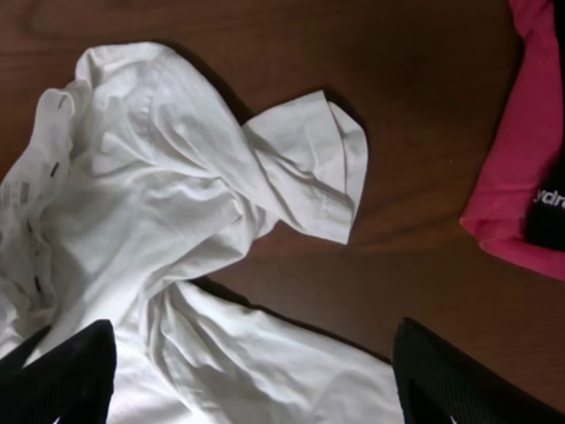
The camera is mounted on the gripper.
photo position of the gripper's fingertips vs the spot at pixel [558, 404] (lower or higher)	higher
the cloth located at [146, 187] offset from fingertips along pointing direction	0.235 metres
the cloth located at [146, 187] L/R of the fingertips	left
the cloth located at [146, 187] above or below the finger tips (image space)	above
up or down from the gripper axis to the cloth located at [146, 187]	down
